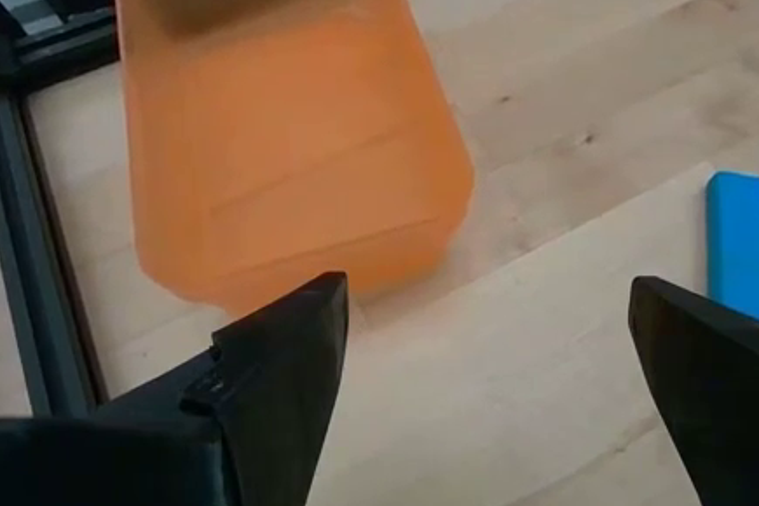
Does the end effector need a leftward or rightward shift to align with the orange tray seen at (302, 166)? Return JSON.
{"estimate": "left"}
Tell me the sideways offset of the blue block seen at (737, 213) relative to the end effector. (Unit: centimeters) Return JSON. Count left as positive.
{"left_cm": -13}
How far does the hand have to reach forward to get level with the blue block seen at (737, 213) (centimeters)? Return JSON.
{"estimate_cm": 16}
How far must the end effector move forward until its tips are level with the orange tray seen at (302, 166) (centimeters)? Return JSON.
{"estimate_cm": 19}
